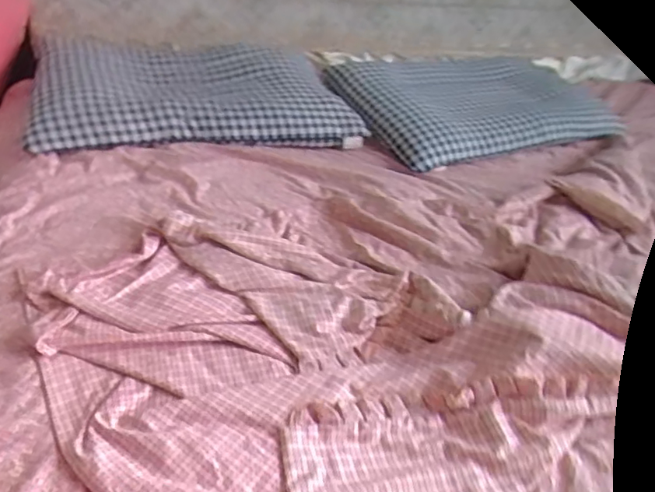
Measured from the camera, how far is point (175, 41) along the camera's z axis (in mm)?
1495

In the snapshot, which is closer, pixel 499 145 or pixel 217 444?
pixel 217 444

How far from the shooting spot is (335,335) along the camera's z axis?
2.297ft

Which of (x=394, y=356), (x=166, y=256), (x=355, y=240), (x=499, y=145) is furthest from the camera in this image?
(x=499, y=145)

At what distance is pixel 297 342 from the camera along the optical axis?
68.7cm

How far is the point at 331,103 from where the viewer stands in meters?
1.317

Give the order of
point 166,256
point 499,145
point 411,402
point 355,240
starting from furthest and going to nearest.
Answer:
1. point 499,145
2. point 355,240
3. point 166,256
4. point 411,402

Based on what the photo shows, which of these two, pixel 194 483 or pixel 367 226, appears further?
pixel 367 226

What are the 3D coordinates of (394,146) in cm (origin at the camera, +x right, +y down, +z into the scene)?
(15.4, -22.8, 123.6)

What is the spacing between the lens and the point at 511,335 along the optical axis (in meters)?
0.658

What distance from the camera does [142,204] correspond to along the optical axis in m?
0.938

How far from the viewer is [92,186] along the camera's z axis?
951 mm

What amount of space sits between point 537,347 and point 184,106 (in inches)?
34.06

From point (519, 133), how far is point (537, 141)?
4.6cm

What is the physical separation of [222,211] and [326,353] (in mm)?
379

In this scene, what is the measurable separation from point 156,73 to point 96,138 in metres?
0.337

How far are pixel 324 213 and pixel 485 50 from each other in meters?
1.053

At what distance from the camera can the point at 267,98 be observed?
49.73 inches

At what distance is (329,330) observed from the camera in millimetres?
704

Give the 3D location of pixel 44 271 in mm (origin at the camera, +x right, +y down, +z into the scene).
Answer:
(-383, 34, 729)

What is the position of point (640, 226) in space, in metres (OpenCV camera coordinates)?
(0.570, -0.035, 0.980)

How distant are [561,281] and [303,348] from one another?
386mm

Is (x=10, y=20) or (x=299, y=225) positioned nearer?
(x=299, y=225)
